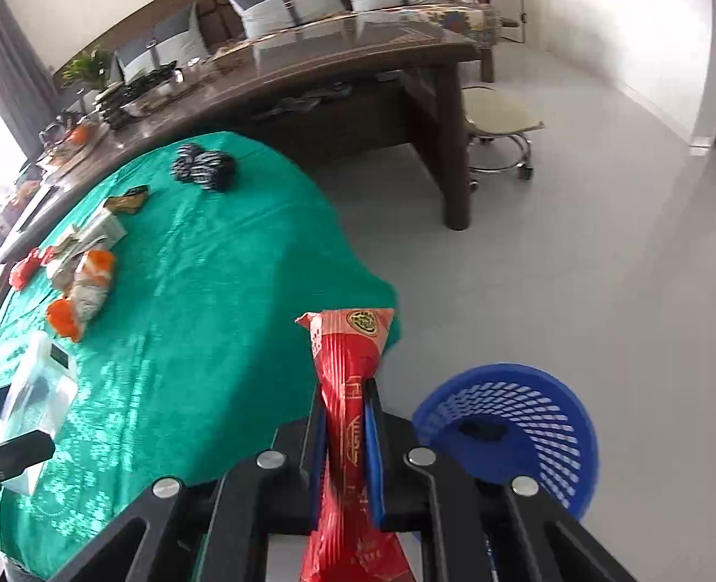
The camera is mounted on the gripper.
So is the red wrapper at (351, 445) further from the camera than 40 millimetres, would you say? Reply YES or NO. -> YES
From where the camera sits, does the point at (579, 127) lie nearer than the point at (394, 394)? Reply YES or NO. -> NO
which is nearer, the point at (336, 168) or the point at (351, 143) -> Should be the point at (351, 143).
